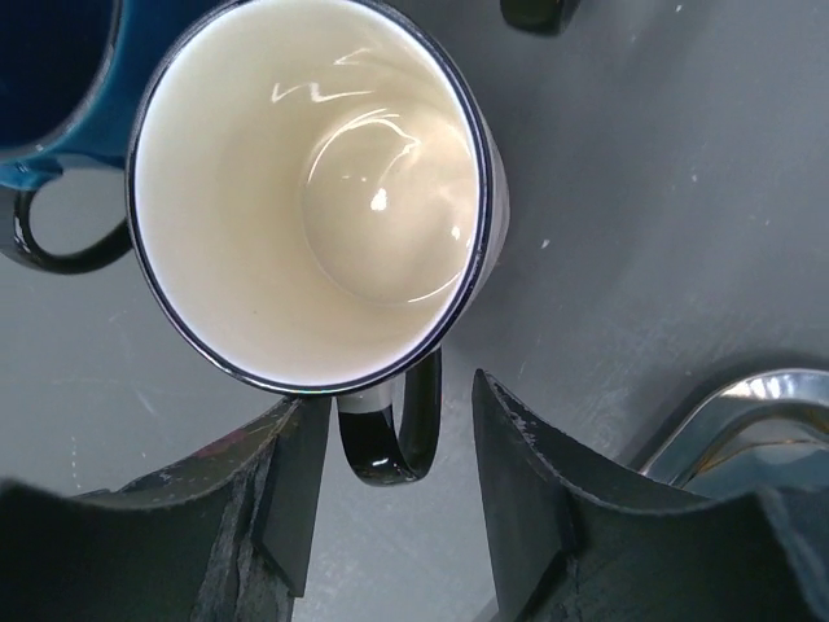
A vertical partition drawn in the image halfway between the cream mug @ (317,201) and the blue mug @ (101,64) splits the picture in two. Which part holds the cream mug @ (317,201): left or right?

right

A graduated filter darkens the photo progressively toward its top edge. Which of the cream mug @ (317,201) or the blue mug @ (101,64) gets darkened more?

the blue mug

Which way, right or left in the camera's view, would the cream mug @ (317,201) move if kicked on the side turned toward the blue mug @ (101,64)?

right

